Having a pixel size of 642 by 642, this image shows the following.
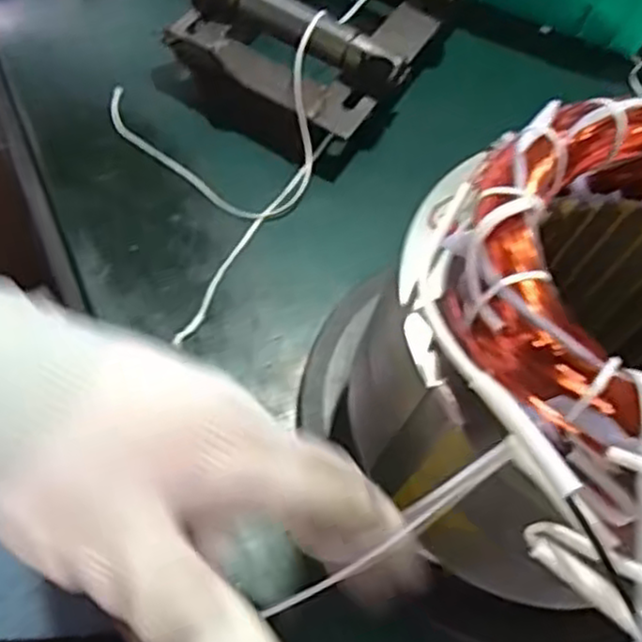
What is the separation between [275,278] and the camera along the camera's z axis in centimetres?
39.8

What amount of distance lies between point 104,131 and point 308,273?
149 millimetres

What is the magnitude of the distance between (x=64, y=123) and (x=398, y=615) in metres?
0.324

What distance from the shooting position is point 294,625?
31.2 cm

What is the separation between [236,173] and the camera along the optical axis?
428 mm

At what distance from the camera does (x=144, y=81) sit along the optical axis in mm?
459

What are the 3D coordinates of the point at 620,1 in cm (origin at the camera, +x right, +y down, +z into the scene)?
(20.0, -21.6, 50.1)

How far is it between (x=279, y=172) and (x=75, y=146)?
0.120m

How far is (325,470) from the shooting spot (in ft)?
0.742

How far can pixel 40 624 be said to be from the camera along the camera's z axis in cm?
47.3

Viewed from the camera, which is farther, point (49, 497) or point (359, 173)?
point (359, 173)

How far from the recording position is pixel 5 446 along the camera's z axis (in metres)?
0.184

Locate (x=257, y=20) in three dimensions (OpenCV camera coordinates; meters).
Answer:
(-0.039, -0.184, 0.439)

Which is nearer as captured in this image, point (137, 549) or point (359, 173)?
point (137, 549)

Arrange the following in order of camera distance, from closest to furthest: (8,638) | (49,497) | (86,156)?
(49,497) < (86,156) < (8,638)

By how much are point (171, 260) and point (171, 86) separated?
0.446ft

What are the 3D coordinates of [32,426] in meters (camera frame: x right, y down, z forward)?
(-0.074, 0.027, 0.186)

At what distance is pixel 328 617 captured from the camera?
1.037ft

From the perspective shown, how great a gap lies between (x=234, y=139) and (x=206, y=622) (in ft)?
1.042

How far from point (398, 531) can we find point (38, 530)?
108 millimetres

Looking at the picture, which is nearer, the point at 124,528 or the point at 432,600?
the point at 124,528

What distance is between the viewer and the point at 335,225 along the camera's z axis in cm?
43.0

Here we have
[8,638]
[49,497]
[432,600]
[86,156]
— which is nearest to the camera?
[49,497]
